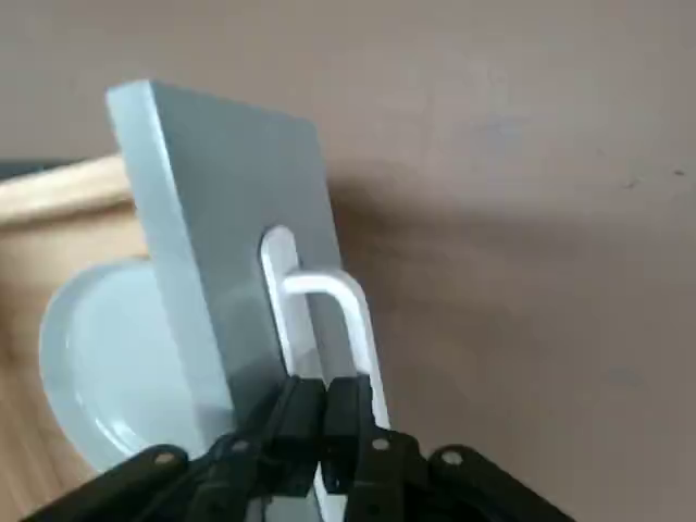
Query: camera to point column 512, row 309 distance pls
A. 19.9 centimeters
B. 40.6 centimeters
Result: B
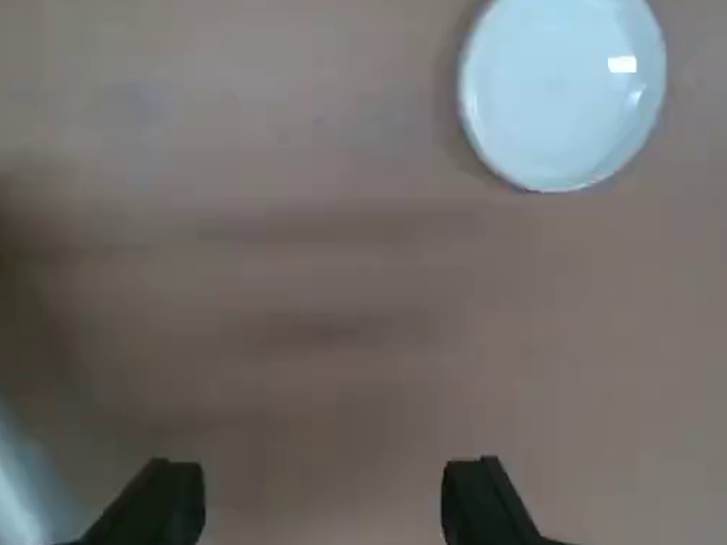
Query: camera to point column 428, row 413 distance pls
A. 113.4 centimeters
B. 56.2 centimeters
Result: B
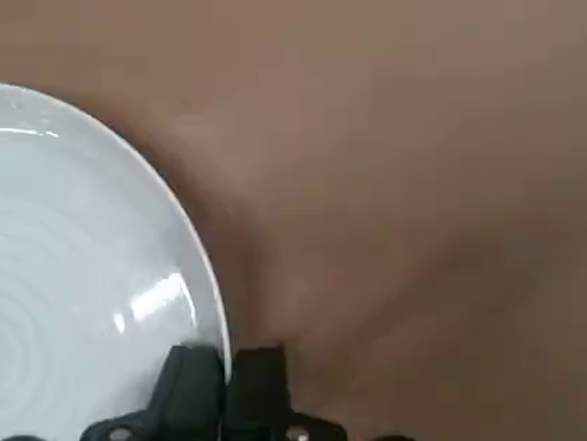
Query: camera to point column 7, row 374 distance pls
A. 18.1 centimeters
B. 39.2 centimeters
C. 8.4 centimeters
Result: A
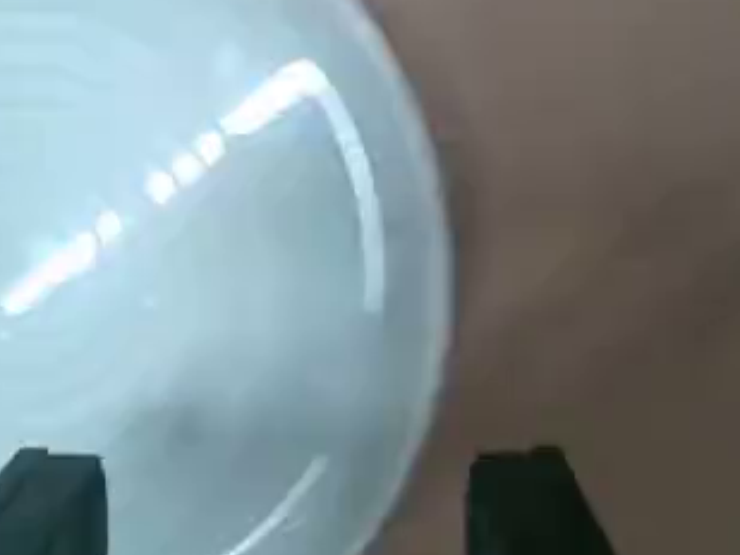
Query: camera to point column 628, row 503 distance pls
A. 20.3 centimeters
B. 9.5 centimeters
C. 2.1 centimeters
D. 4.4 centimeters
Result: A
